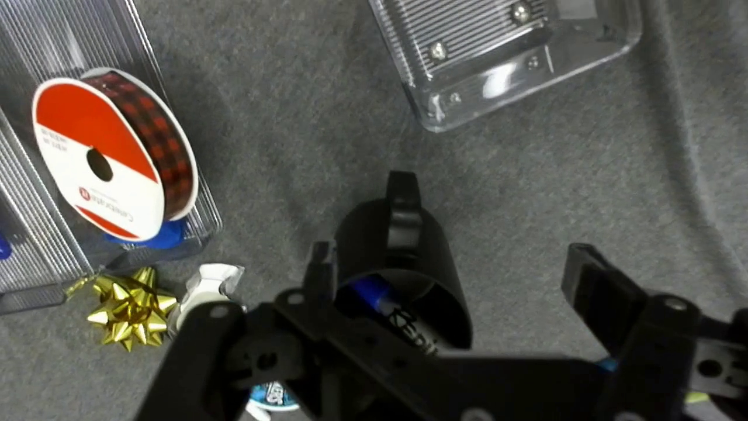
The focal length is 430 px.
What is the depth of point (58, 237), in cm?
30.9
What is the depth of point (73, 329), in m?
0.362
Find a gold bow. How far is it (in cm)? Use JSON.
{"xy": [133, 307], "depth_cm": 32.0}
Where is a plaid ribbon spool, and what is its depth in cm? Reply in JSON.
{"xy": [116, 155], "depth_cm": 23.2}
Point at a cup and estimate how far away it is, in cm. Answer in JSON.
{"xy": [403, 233], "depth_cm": 20.4}
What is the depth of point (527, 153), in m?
0.280
